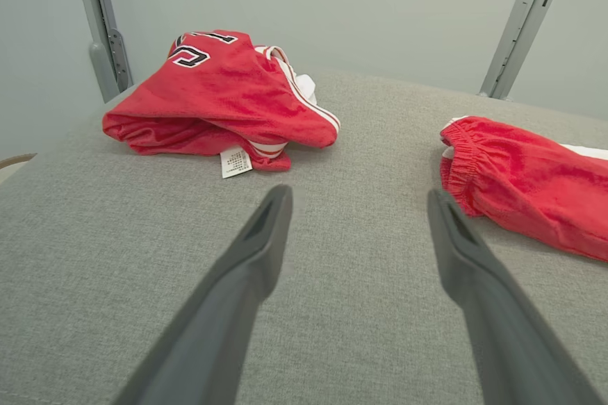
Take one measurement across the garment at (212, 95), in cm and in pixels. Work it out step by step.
Actual span: about 16.4 cm
Edges: (137, 86), (327, 110)
Apparent span = sqrt((327 - 137)^2 + (110 - 86)^2) = 192 px
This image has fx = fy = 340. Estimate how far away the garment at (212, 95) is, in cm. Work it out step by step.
Distance from the camera = focal length * actual span / apparent span = 340 * 16.4 / 192 = 29.0 cm
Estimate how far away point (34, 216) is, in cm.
24.1
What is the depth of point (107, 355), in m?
0.189
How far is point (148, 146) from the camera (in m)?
0.299
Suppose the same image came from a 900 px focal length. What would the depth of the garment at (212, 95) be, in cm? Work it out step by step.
Distance from the camera = focal length * actual span / apparent span = 900 * 16.4 / 192 = 76.9 cm
